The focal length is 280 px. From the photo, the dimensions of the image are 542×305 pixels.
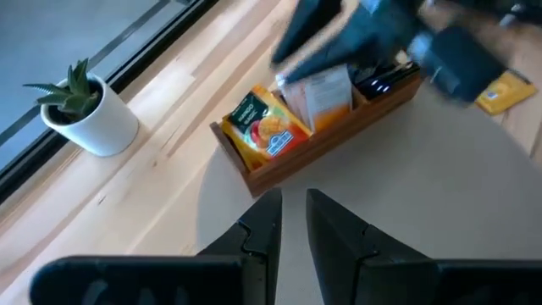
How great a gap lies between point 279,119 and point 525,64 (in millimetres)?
359

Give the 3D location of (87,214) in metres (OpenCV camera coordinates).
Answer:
(-0.223, 0.072, 0.327)

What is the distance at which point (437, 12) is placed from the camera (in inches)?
16.82

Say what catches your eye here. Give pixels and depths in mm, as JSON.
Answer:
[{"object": "tray", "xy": [292, 161], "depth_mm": 301}]

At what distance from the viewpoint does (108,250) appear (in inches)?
12.02

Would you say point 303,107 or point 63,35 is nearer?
point 303,107

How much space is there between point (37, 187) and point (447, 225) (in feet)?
1.615

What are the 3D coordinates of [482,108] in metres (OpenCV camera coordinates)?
(0.266, -0.059, 0.344)

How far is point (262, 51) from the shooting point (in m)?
0.423

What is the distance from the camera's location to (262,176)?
28.8cm

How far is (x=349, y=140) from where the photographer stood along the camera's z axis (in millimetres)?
340

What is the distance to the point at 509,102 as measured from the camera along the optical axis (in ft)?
1.120

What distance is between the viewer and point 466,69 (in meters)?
0.143

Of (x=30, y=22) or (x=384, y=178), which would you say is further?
(x=30, y=22)

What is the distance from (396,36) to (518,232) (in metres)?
0.256

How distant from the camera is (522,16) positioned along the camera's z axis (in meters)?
0.401

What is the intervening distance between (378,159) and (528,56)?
0.272 metres

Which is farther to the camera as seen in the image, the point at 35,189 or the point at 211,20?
the point at 211,20
